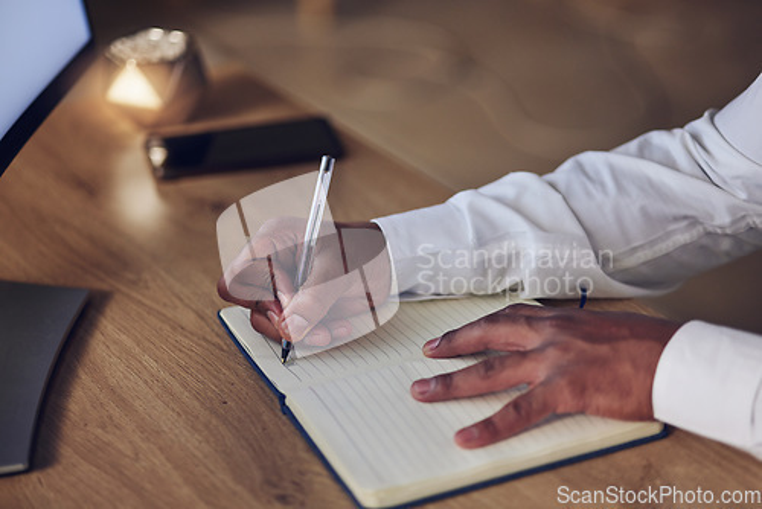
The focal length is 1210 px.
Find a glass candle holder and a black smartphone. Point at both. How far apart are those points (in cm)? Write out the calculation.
Glass candle holder: at (154, 76), depth: about 96.1 cm
Black smartphone: at (243, 148), depth: about 92.3 cm
Offset across the image: about 9.6 cm
Depth offset = 96.1 - 92.3 = 3.8 cm
Distance = sqrt(offset across the image^2 + depth offset^2) = sqrt(9.6^2 + 3.8^2) = 10.3 cm
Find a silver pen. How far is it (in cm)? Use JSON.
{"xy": [311, 233], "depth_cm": 69.7}
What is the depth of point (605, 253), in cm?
76.7
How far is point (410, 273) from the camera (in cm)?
74.2
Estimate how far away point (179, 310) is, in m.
0.741
